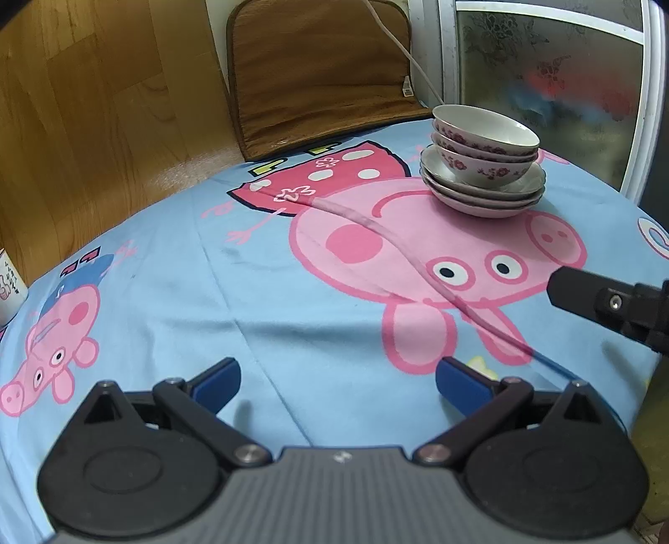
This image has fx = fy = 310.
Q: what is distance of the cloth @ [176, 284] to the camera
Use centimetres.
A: Roughly 22.8 cm from the viewpoint.
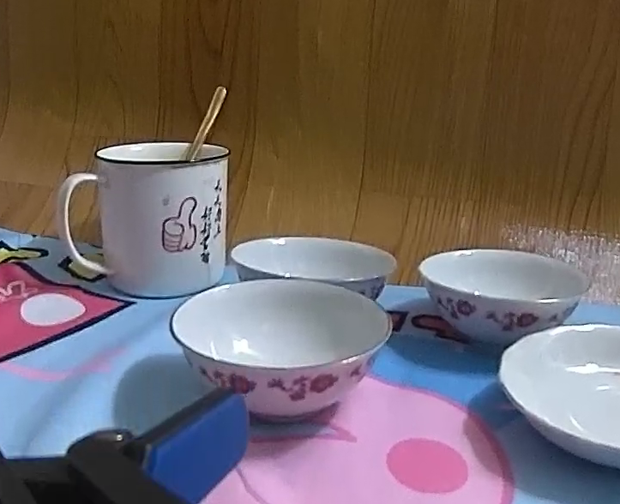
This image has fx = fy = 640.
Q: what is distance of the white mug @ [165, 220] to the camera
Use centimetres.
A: Roughly 37.4 cm from the viewpoint.
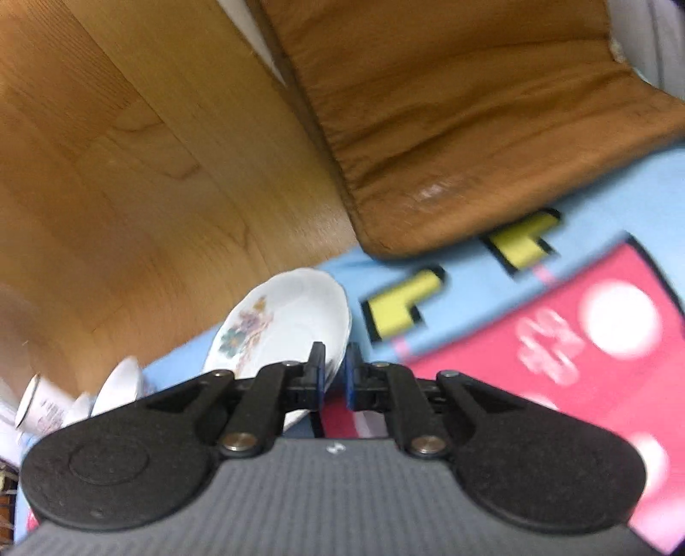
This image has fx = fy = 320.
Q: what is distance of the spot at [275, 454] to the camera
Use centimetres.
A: Roughly 5.3 cm from the viewpoint.
